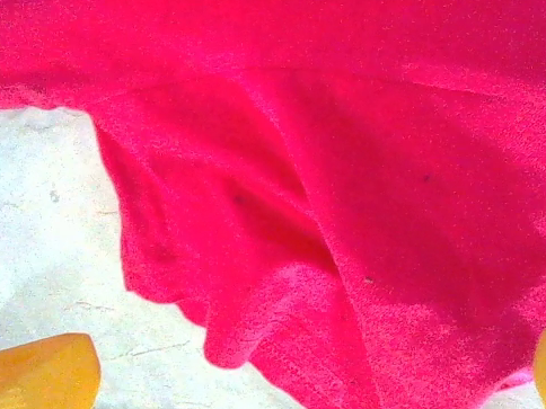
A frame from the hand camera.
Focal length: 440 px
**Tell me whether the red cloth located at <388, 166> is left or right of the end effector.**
right

